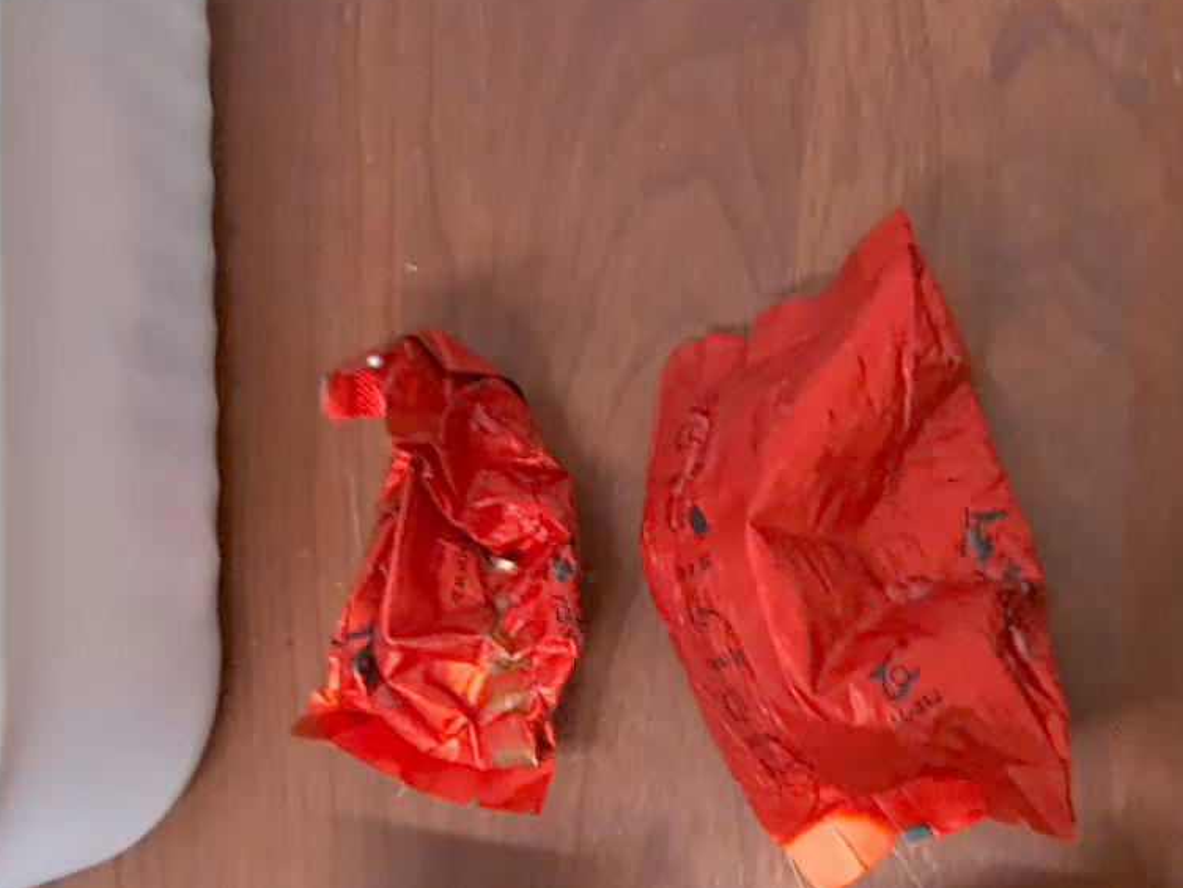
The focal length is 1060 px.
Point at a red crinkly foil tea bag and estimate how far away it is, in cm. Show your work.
Location: (837, 539)
Opposite edges: (755, 323), (937, 833)
Size in the image = sqrt((937 - 755)^2 + (833 - 323)^2) = 542 px
True size ≈ 9.9 cm
Distance = focal length * true size / size in the image = 1060 * 9.9 / 542 = 19.4 cm
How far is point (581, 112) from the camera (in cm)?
25.6
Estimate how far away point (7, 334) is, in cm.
19.7
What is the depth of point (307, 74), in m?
0.28
